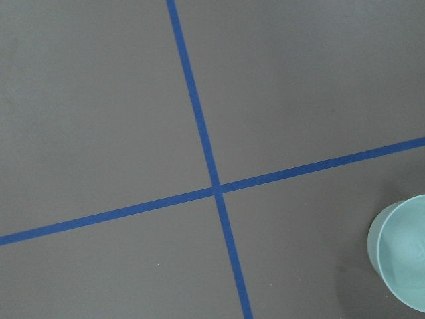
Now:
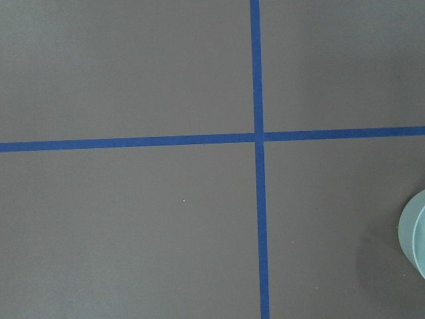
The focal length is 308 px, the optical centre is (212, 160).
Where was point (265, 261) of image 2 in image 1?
[248, 309]
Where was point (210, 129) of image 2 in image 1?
[170, 192]
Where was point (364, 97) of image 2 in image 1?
[306, 135]
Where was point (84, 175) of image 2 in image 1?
[59, 259]
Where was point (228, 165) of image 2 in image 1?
[193, 223]
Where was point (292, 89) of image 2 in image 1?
[239, 140]
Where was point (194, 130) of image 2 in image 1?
[156, 195]
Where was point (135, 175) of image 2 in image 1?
[108, 249]
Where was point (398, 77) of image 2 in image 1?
[332, 111]
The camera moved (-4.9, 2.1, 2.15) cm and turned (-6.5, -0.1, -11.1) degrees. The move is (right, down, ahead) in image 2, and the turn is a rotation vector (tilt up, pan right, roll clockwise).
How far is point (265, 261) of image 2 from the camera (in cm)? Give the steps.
Match in image 1: (248, 309)
Lens distortion: small
Without the rotation = (248, 309) rotated by (6.5, 0.1, 11.1) degrees = (222, 272)
Shift in x = 222 - 265 = -43 px
Pixels from centre = 222 - 212 = 10 px
Depth = (focal length * move right - pixels from centre * move ahead) / shift = (308 * (-4.9) - 10 * 2.15) / (-43) = (-1509.2 - 21.5) / (-43) = -1530.7 / (-43) = 35.6 cm
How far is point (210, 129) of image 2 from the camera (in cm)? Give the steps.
Match in image 1: (170, 192)
Lens distortion: small
Without the rotation = (170, 192) rotated by (6.5, 0.1, 11.1) degrees = (169, 149)
Shift in x = 169 - 210 = -41 px
Pixels from centre = 169 - 212 = -43 px
Depth = (focal length * move right - pixels from centre * move ahead) / shift = (308 * (-4.9) - (-43) * 2.15) / (-41) = (-1509.2 - (-92.45)) / (-41) = -1416.75 / (-41) = 34.6 cm
